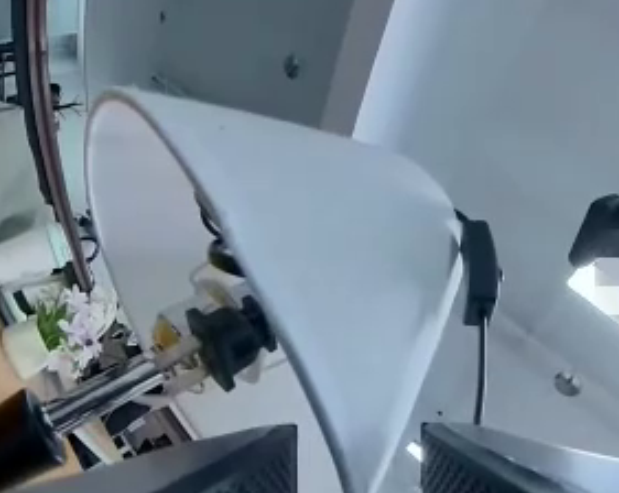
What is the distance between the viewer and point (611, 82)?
4.669 ft

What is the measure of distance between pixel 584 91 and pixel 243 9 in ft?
9.099

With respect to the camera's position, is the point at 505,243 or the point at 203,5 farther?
the point at 203,5

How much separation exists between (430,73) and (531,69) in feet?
2.703

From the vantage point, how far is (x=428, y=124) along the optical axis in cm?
196.5

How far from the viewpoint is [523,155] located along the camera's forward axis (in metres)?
1.945

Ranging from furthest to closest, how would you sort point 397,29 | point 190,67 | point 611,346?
point 190,67 → point 611,346 → point 397,29

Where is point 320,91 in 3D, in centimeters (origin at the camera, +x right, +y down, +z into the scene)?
(5.4, -113.8, 233.7)

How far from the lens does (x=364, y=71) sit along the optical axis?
1.239 metres

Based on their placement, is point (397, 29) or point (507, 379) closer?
point (397, 29)

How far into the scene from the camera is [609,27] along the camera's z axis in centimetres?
132.4

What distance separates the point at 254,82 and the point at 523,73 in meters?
2.175

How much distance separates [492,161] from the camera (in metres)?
2.105

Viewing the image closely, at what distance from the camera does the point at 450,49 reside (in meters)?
1.615

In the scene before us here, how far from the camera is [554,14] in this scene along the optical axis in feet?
4.998

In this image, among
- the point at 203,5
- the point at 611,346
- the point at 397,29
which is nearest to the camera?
the point at 397,29

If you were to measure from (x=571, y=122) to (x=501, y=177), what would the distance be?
617 mm

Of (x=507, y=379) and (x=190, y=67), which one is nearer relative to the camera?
(x=507, y=379)

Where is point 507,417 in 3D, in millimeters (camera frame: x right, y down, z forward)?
(1784, 1600, 2490)

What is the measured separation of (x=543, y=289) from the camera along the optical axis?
206.9 cm

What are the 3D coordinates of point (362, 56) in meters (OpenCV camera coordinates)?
(0.186, -0.761, 1.217)

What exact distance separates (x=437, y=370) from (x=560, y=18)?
309.2 centimetres

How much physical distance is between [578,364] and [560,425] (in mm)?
680
